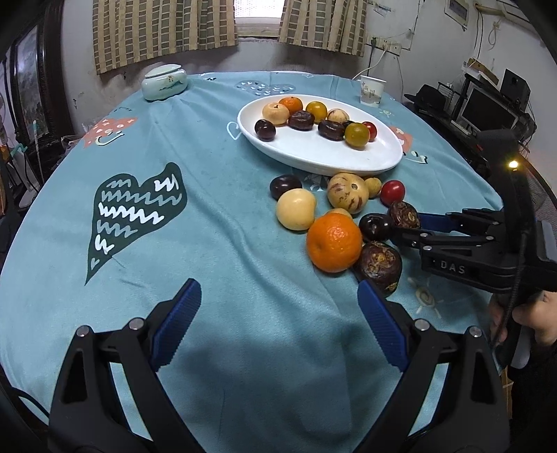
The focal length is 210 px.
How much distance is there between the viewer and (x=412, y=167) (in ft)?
0.944

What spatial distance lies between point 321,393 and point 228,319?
8.5 cm

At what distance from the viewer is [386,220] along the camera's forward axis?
182 millimetres

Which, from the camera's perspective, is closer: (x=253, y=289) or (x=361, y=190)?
(x=253, y=289)

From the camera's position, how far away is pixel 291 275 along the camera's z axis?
0.547 ft

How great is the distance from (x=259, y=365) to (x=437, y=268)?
0.142 meters

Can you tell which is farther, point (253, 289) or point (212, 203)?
point (212, 203)

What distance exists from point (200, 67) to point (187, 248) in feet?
3.916

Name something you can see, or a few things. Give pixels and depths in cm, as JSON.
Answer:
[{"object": "orange", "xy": [334, 242], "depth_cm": 14.9}]

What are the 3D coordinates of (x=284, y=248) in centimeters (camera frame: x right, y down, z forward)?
(0.5, 2.4, 18.5)

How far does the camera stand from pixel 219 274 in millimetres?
163

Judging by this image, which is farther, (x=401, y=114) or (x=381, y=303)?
(x=401, y=114)

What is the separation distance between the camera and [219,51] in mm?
855

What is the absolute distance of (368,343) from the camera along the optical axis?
13.1 cm

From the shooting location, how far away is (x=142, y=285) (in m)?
0.147

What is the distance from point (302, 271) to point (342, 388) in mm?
99

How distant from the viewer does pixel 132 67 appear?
776 millimetres

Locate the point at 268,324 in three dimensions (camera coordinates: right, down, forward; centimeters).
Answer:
(-0.7, 7.4, 14.1)
